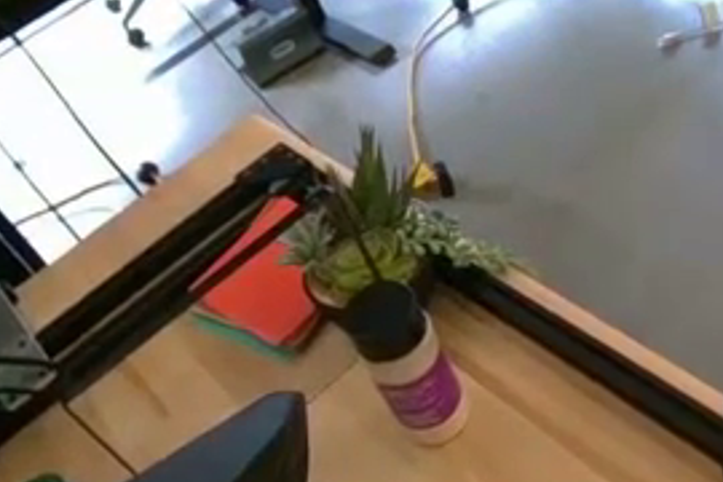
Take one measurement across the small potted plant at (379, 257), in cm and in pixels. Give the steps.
Real span ≈ 11.6 cm
Opposite edges: (328, 314), (427, 206)
Span in pixels = sqrt((427 - 328)^2 + (314 - 206)^2) = 147 px
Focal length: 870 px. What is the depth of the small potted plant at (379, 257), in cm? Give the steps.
Depth = focal length * real span / span in pixels = 870 * 11.6 / 147 = 68.7 cm
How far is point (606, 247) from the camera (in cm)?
177.0
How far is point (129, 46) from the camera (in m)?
3.08
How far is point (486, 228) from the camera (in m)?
1.92
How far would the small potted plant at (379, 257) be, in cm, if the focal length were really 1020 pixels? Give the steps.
Depth = focal length * real span / span in pixels = 1020 * 11.6 / 147 = 80.5 cm
